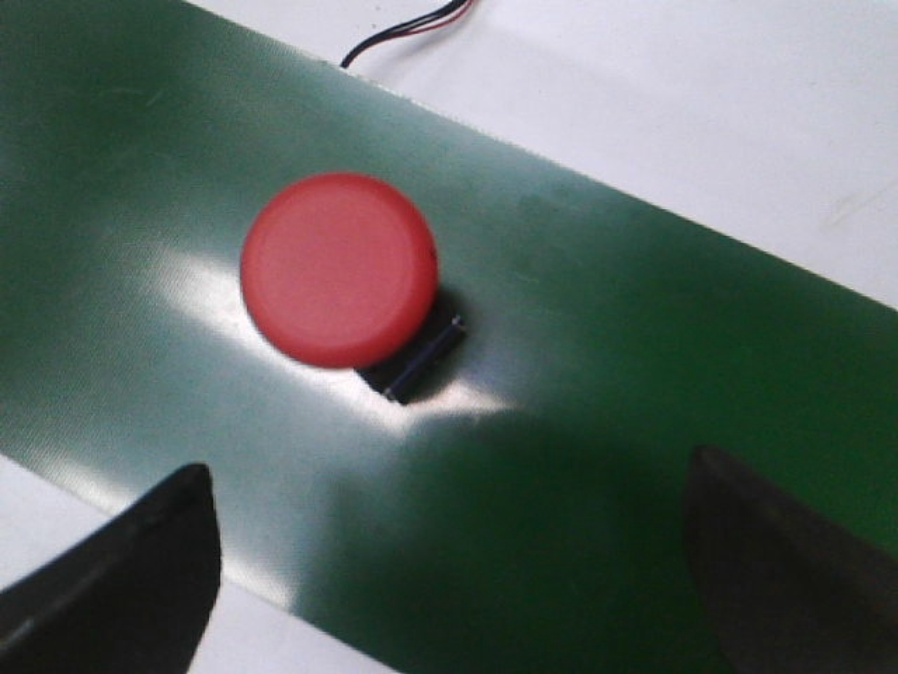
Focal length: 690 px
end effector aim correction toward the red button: Left by 0.9 inches; up by 1.5 inches.
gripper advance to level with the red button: 0.9 inches.
